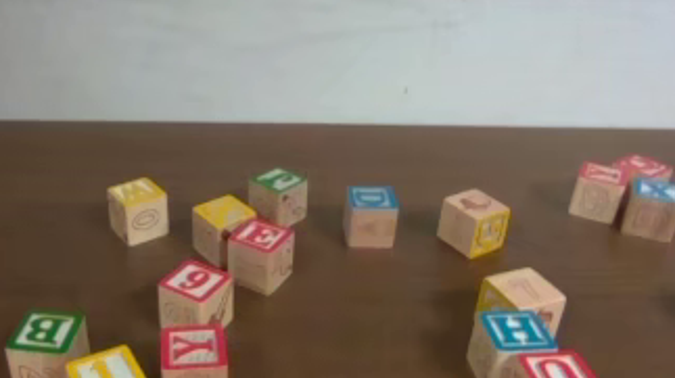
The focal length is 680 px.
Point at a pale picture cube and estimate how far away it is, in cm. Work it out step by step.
Pixel: (141, 222)
Edge pixels: (131, 182), (146, 241)
Size in pixels = √((146 − 131)² + (241 − 182)²) = 61 px
Physical size ≈ 4.0 cm
Distance = focal length × physical size / size in pixels = 680 × 4.0 / 61 = 44.6 cm
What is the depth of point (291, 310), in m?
0.391
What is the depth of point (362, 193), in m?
0.448
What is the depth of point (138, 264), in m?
0.431
